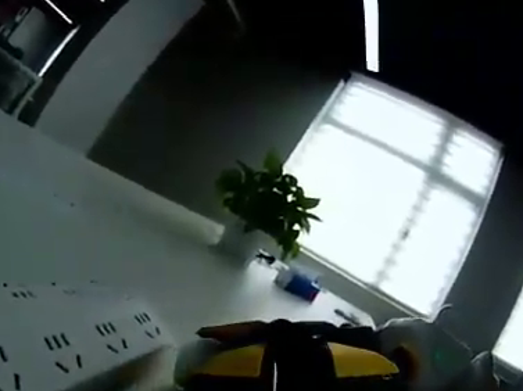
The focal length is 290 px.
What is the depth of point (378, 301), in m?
2.097
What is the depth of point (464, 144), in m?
2.241
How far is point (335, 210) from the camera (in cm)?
241.0
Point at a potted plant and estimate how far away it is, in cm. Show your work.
Location: (267, 200)
Opposite edges: (226, 208), (316, 204)
Size in the image = √((316 − 226)² + (208 − 204)²) = 90 px
Actual size ≈ 30.5 cm
Depth = focal length × actual size / size in the image = 290 × 30.5 / 90 = 98.3 cm
